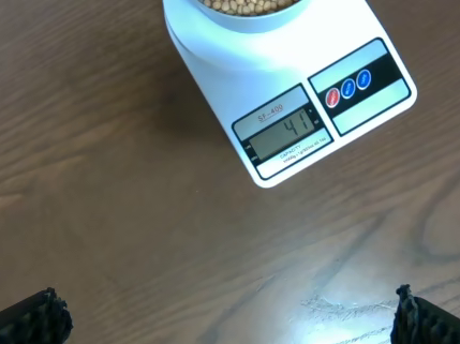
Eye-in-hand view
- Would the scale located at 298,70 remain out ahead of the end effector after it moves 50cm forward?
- No.
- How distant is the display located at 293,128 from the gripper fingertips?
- About 21.5cm.
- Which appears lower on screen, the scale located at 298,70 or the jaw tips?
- The jaw tips.
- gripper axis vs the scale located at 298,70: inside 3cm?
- No.
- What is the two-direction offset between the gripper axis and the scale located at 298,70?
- 5.3cm to the right; 3.8cm up.
